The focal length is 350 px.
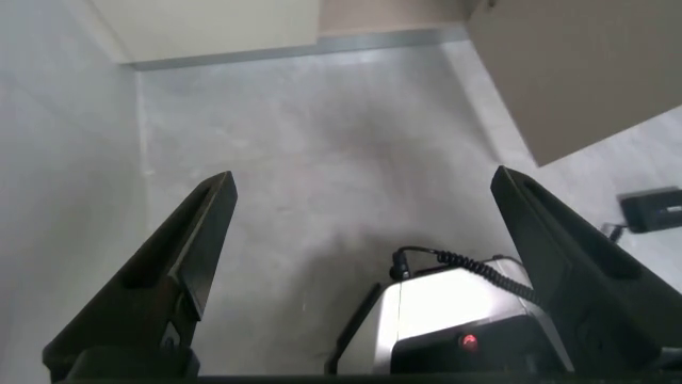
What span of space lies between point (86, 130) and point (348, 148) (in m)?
0.52

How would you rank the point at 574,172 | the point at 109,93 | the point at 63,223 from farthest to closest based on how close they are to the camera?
1. the point at 574,172
2. the point at 109,93
3. the point at 63,223

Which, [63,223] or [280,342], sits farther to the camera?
[280,342]

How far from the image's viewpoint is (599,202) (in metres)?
0.89

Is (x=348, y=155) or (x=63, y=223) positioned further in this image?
(x=348, y=155)

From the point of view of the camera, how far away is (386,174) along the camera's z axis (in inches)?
33.17

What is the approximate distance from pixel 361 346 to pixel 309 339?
0.753ft

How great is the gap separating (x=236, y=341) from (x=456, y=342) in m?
0.44

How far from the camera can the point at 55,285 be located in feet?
1.44

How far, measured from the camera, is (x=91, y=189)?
549 mm

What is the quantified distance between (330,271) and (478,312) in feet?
1.07

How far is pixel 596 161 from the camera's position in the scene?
918mm

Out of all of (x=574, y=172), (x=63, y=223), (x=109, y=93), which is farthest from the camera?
(x=574, y=172)

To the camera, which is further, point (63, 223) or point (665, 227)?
point (665, 227)

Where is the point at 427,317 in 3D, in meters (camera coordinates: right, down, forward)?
(0.139, 0.191, 0.544)

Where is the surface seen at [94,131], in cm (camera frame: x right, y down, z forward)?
(-41.1, -10.7, 58.2)

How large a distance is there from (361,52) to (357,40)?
4.8 cm

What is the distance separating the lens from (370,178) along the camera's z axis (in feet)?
2.74

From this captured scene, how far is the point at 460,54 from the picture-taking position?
0.95 meters

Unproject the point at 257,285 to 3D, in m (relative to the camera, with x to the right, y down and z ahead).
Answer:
(-0.175, 0.192, 0.745)

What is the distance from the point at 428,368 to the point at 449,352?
0.136 ft

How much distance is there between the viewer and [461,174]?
873mm

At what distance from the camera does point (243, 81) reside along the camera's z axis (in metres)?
0.84
